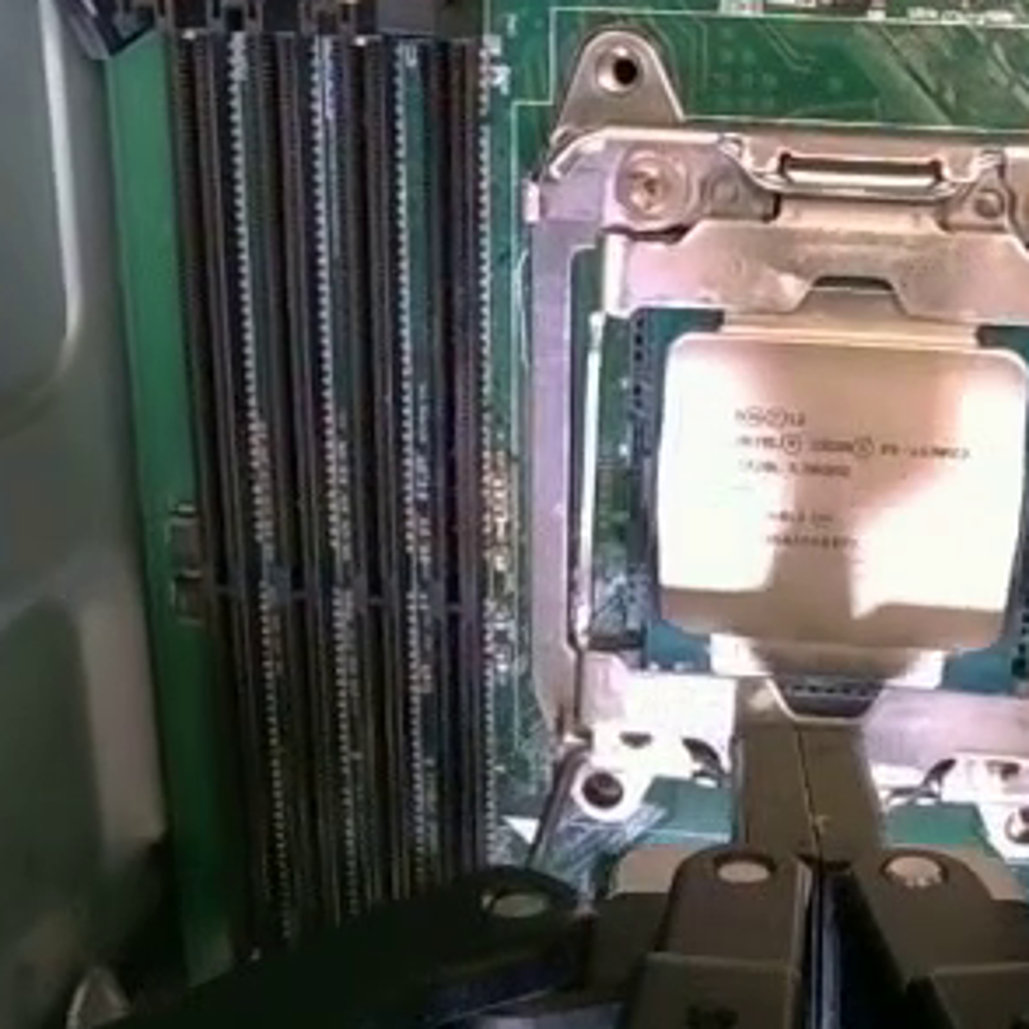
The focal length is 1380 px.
Which is safer from a crop that removes the bottom part of the photo, the metal-framed socket or the cpu?
the metal-framed socket
A scan reads the image's pixels row by row starting from the bottom. Which does it reach first, the cpu or the metal-framed socket?
the cpu
Which way would a fan aimed from the metal-framed socket at the cpu push the air, right or left as seen by the camera?
right
Which would survive longer if the image were gradually cropped from the right: the metal-framed socket or the cpu?
the metal-framed socket
